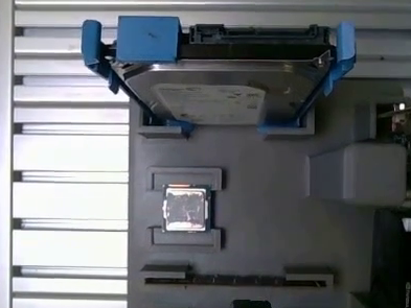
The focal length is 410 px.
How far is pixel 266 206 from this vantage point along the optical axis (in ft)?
1.054

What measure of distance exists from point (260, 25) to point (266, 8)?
1.4cm

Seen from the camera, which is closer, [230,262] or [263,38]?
[263,38]

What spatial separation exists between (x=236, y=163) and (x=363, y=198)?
148mm

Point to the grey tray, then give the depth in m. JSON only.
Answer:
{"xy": [274, 234], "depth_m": 0.319}

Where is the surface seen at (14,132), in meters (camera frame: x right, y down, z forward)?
(-0.157, -0.018, 0.348)

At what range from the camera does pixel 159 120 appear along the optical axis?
30.5 centimetres

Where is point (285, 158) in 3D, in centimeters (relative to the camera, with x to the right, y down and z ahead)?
(6.2, 0.4, 32.3)

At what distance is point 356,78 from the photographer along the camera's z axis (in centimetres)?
33.3

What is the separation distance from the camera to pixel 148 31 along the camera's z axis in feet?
0.592

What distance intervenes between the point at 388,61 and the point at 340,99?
52mm

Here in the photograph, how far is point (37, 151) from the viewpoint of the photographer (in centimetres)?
34.3

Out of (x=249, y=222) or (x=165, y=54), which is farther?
(x=249, y=222)

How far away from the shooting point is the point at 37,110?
346 millimetres

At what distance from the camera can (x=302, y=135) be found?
292 millimetres

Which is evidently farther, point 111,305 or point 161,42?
point 111,305

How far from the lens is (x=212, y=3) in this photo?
34.4 cm

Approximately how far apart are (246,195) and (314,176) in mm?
55
